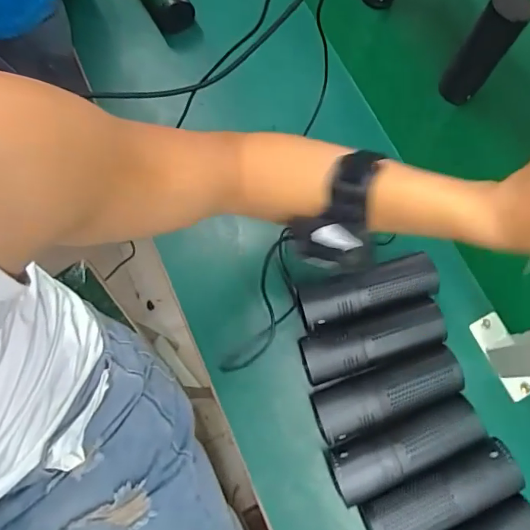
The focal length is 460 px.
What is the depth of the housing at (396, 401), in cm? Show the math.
Opposite edges: (316, 423), (460, 366)
True span: about 17.0 cm
Span in the image = sqrt((460 - 316)^2 + (423 - 366)^2) = 155 px
Distance from the camera = focal length * true span / span in the image = 460 * 17.0 / 155 = 50.5 cm
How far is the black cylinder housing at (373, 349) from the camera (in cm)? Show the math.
Opposite edges: (302, 363), (444, 322)
True span: about 17.0 cm
Span in the image = sqrt((444 - 302)^2 + (363 - 322)^2) = 148 px
Distance from the camera = focal length * true span / span in the image = 460 * 17.0 / 148 = 52.8 cm
